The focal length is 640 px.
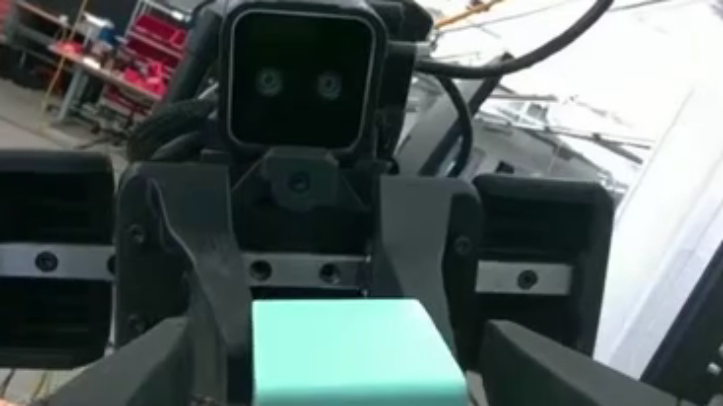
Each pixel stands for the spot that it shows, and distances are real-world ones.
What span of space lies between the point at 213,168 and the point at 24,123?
5.48 meters

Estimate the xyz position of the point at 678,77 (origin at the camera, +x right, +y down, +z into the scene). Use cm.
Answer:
(188.7, -74.6, 411.6)

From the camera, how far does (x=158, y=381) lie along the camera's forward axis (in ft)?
0.26

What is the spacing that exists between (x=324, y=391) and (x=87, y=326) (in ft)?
0.39

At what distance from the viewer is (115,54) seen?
17.075ft

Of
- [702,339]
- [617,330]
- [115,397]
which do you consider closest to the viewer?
[115,397]

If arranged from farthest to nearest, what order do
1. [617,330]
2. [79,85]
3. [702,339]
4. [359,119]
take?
[79,85], [617,330], [702,339], [359,119]

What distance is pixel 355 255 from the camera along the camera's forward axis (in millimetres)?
185

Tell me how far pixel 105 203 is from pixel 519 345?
0.405 ft

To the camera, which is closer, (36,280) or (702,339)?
(36,280)

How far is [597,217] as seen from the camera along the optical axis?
199mm

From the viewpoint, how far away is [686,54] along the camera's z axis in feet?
13.37

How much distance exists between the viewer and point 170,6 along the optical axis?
5.21 meters

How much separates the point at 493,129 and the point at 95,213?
521.4cm

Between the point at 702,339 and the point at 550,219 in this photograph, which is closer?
the point at 550,219

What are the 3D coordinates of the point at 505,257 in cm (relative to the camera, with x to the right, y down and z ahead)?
(4.3, 1.7, 19.8)

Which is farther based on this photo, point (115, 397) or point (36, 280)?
point (36, 280)

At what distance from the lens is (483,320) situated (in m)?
0.20

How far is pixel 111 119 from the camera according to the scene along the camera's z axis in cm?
548.8

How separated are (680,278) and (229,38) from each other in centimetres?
409.6

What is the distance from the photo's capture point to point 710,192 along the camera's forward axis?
3.72 meters

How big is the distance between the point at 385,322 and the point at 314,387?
1.9cm

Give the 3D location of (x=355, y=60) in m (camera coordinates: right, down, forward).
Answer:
(-0.002, -0.042, 0.192)
